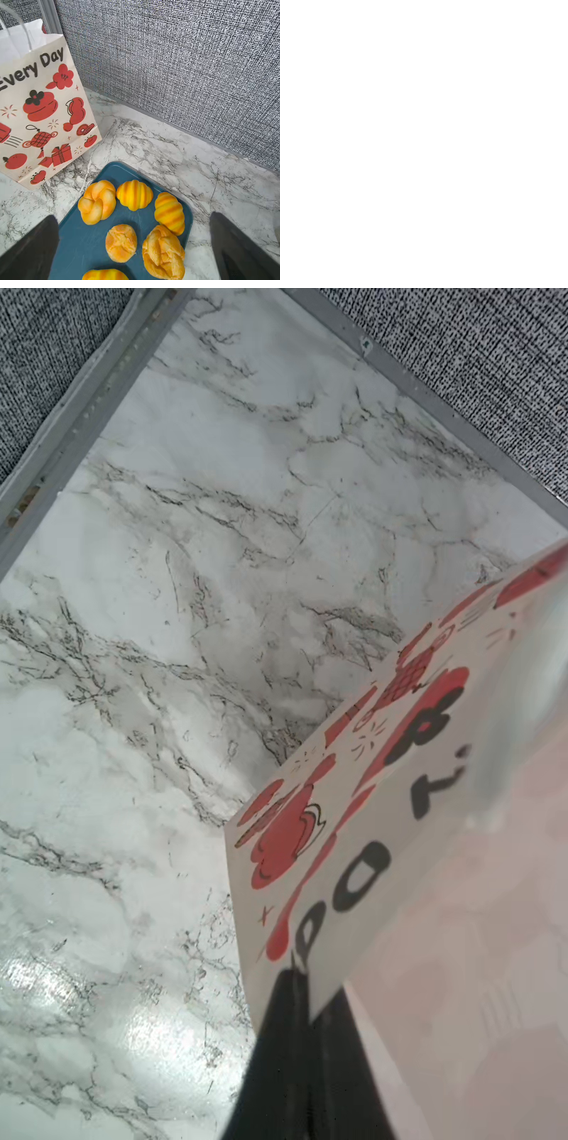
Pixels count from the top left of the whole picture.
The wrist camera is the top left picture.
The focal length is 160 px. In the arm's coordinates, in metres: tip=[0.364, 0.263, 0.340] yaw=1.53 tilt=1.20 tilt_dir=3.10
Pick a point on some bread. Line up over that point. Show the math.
Bread: at (135, 195)
Spot straight below the gripper: (133, 270)
Error right in the image ≈ 0.003 m
Error up in the image ≈ 0.129 m
Image right, in the arm's axes = (cos(yaw), sin(yaw)) = (cos(1.53), sin(1.53)) = (0.041, 0.999)
Image up, in the arm's axes = (-sin(yaw), cos(yaw)) = (-0.999, 0.041)
Move = error right × image right + error up × image up = 0.003 × (0.041, 0.999) + 0.129 × (-0.999, 0.041) = (-0.129, 0.008) m
Goal = tip + move = (0.364, 0.263) + (-0.129, 0.008) = (0.235, 0.271) m
Distance to move = √((-0.129)² + 0.008²) = 0.129 m
Already lined up (within 0.02 m)? 0.129 ≥ 0.02, so no
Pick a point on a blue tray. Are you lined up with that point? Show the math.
Blue tray: at (84, 247)
Spot straight below the gripper: (133, 270)
Error right in the image ≈ -0.109 m
Error up in the image ≈ 0.038 m
Image right, in the arm's axes = (cos(yaw), sin(yaw)) = (cos(1.53), sin(1.53)) = (0.041, 0.999)
Image up, in the arm's axes = (-sin(yaw), cos(yaw)) = (-0.999, 0.041)
Move = error right × image right + error up × image up = -0.109 × (0.041, 0.999) + 0.038 × (-0.999, 0.041) = (-0.042, -0.107) m
Goal = tip + move = (0.364, 0.263) + (-0.042, -0.107) = (0.322, 0.156) m
Distance to move = √((-0.042)² + (-0.107)²) = 0.115 m
Lined up (within 0.02 m)? 0.115 ≥ 0.02, so no
